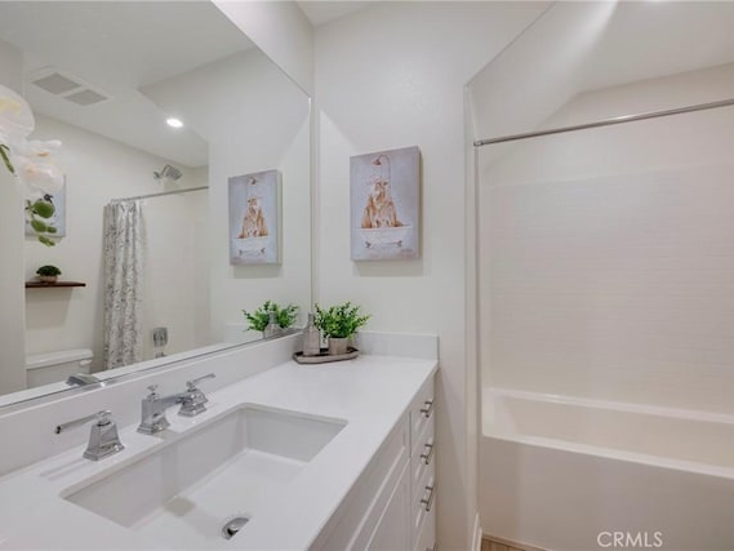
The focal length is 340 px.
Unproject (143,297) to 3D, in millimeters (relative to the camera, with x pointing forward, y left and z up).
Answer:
(963, 642, -63)

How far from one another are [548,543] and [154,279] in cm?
206

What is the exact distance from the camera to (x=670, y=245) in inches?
84.5

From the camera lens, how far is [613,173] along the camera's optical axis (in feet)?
7.40

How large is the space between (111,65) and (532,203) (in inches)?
94.0

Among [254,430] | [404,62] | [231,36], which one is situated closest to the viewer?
[254,430]

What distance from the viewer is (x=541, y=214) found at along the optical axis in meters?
2.40

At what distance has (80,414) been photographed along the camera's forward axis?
74 centimetres

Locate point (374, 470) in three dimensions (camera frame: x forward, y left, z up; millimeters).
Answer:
(760, -16, -434)

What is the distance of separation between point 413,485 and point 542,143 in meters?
2.32

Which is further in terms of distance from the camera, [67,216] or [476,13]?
[476,13]

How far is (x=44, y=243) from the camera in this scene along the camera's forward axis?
0.72m

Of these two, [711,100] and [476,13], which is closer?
[476,13]

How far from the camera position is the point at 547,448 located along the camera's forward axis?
5.40ft

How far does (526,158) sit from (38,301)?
2.66 meters

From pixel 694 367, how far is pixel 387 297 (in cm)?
201

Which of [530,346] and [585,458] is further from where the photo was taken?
[530,346]

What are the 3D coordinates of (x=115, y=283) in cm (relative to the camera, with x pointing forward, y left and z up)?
(88, 66, -2)

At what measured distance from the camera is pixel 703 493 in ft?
4.76

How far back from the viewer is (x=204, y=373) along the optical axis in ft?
3.54

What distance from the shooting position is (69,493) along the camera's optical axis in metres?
0.60

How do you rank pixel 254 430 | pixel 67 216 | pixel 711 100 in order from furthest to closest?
pixel 711 100 → pixel 254 430 → pixel 67 216

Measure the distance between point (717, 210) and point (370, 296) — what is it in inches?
84.7
